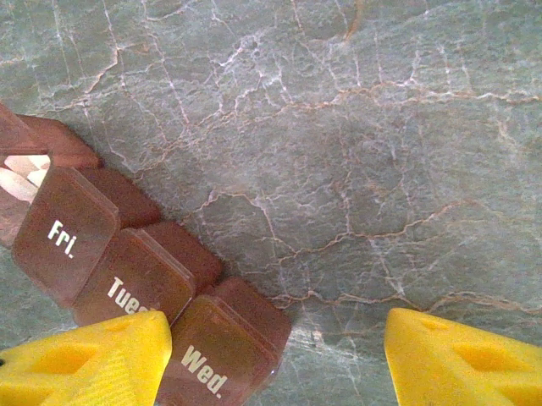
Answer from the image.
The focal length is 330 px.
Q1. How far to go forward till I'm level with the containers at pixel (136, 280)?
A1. About 0.5 cm.

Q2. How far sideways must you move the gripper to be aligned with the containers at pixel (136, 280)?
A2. 3.9 cm left.

